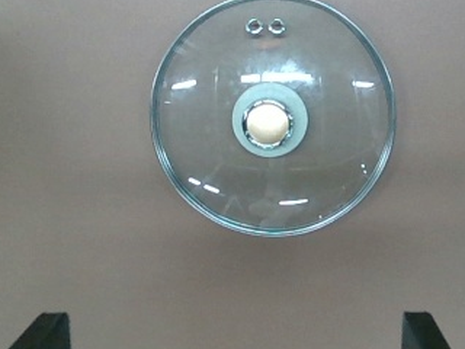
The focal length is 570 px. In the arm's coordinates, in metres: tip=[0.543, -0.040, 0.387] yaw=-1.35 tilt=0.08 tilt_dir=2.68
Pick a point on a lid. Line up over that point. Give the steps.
Lid: at (273, 106)
Going straight down, the gripper lands at: (281, 124)
Error right in the picture ≈ -0.006 m
Error up in the picture ≈ 0.016 m
Picture right, in the arm's axes = (cos(yaw), sin(yaw)) = (cos(-1.35), sin(-1.35)) = (0.219, -0.976)
Picture up, in the arm's axes = (-sin(yaw), cos(yaw)) = (0.976, 0.219)
Move = error right · picture right + error up · picture up = -0.006 · (0.219, -0.976) + 0.016 · (0.976, 0.219) = (0.014, 0.009) m
Goal = tip + move = (0.543, -0.040) + (0.014, 0.009) = (0.557, -0.031) m
Length of the move = √(0.014² + 0.009²) = 0.017 m
Lined up before the move (within 0.02 m)? 0.017 < 0.02, so yes
